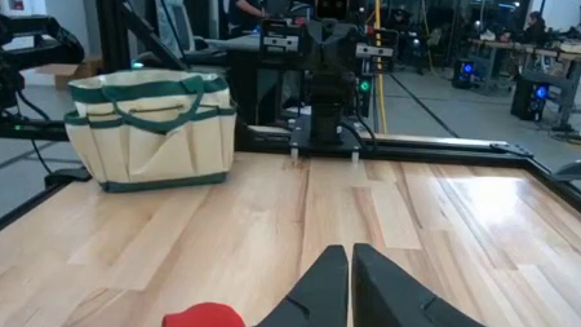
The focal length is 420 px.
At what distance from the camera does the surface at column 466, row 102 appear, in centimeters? 575
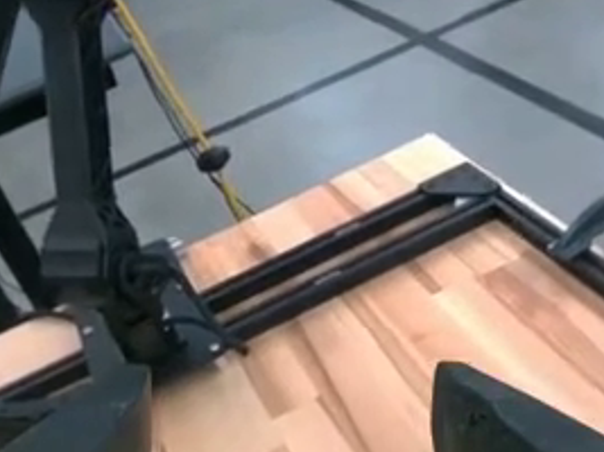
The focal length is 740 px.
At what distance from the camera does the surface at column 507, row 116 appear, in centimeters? 254
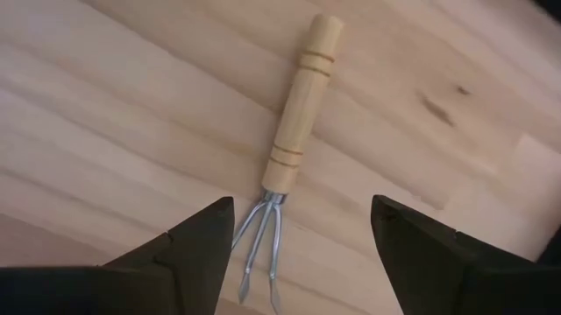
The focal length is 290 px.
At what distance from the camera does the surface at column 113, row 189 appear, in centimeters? 16
